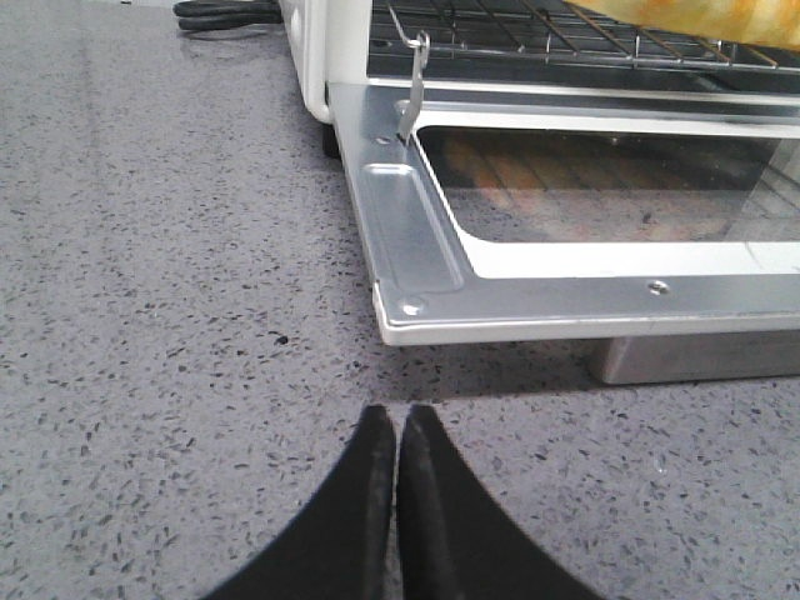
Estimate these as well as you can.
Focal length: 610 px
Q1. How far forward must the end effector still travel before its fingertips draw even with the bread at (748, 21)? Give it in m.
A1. Approx. 0.194 metres.

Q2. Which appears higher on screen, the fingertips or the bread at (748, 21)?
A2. The bread at (748, 21).

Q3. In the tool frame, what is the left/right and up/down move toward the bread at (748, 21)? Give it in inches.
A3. 6.1 inches to the right, then 3.2 inches up.

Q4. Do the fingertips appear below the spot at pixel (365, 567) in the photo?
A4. No.

